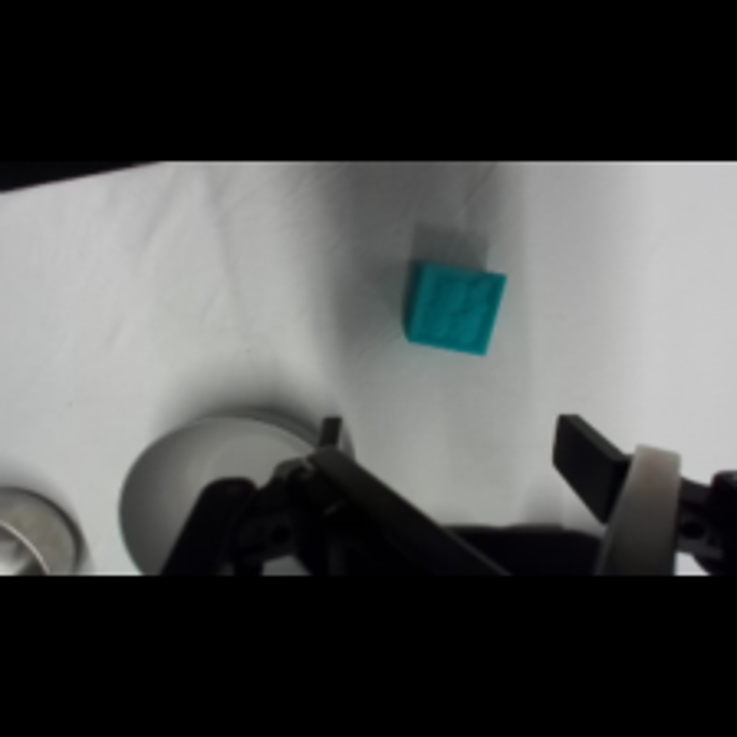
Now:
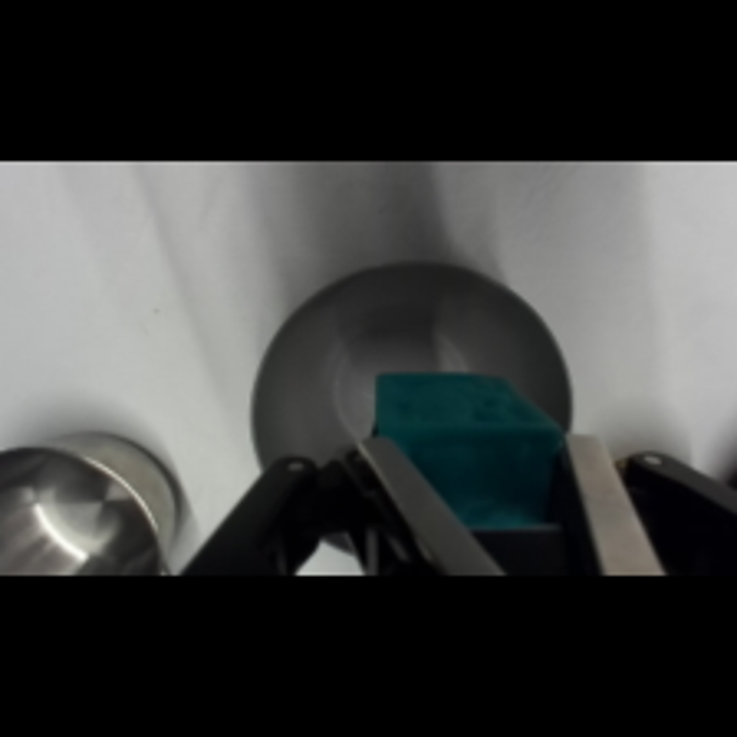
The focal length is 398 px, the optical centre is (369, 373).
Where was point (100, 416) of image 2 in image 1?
[21, 476]
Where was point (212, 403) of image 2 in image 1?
[111, 475]
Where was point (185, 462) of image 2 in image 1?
[87, 517]
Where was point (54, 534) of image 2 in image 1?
out of view
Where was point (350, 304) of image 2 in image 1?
[212, 424]
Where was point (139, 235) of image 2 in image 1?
[61, 349]
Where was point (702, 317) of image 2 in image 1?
[492, 453]
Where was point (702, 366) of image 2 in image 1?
[492, 488]
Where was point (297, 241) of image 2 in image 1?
[183, 367]
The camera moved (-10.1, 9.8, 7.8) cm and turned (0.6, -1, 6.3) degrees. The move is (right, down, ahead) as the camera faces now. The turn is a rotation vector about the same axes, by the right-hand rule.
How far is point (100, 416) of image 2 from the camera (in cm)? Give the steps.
In image 1: (21, 476)
Lens distortion: small
With the camera's turn undone = (21, 476) rotated by (-0.6, 1, -6.3) degrees = (45, 516)
Shift in y = 516 - 416 = 100 px
Pixels from centre = 516 - 373 = 143 px
Depth = (focal length × move down - pixels from centre × move ahead) / shift = (398 × 9.8 - 143 × 7.8) / 100 = (3900.4 - 1115.4) / 100 = 2785 / 100 = 27.9 cm
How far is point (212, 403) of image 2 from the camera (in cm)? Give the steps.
In image 1: (111, 475)
Lens distortion: small
With the camera's turn undone = (111, 475) rotated by (-0.6, 1, -6.3) degrees = (133, 505)
Shift in y = 505 - 403 = 102 px
Pixels from centre = 505 - 373 = 132 px
Depth = (focal length × move down - pixels from centre × move ahead) / shift = (398 × 9.8 - 132 × 7.8) / 102 = (3900.4 - 1029.6) / 102 = 2870.8 / 102 = 28.1 cm
